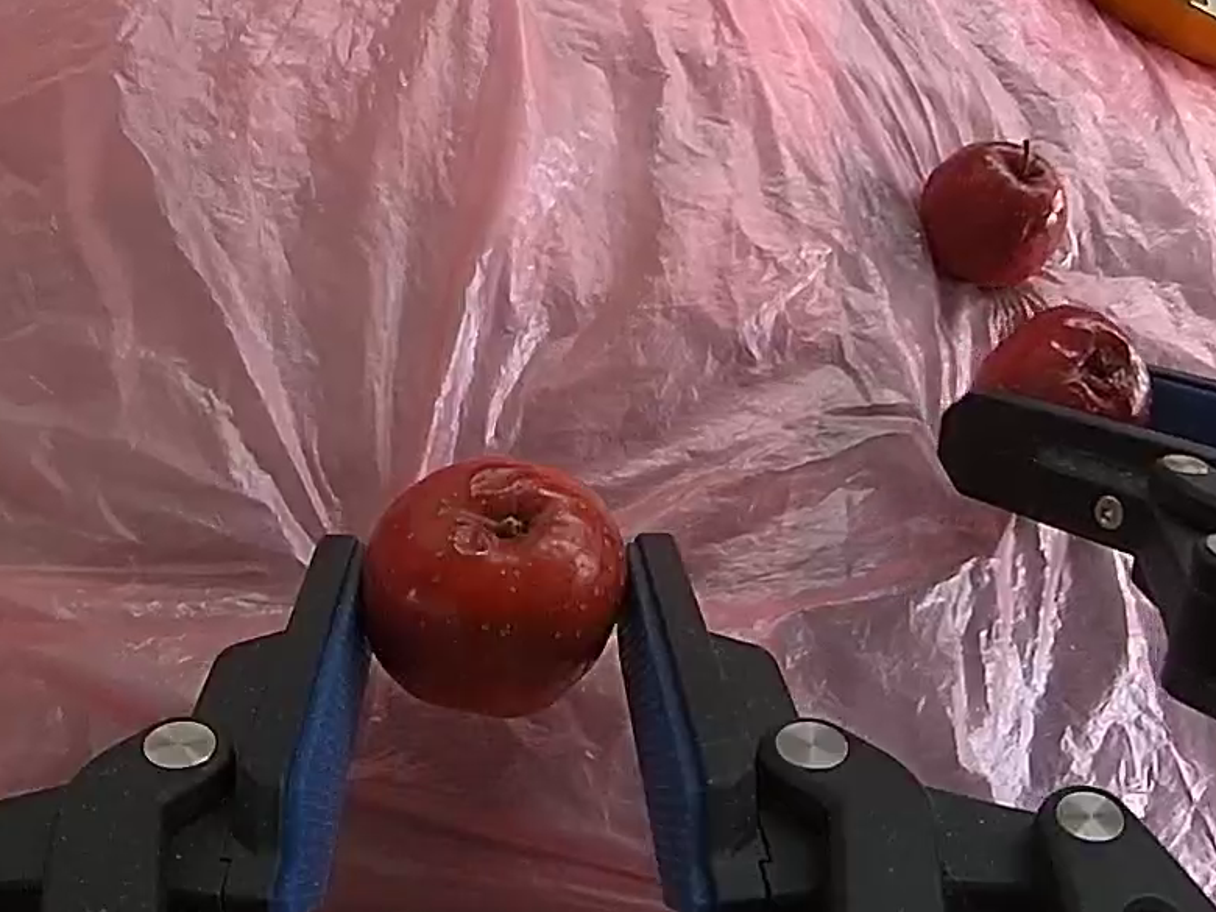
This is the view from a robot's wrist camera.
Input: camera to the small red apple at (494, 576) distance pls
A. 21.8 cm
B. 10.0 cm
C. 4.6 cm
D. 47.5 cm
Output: B
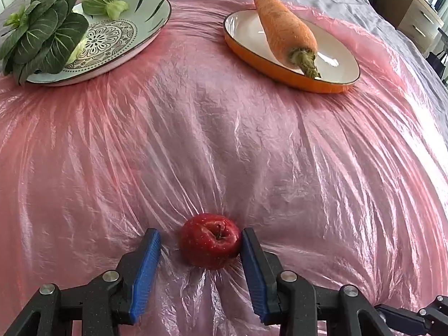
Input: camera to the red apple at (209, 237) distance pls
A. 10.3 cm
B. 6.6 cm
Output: A
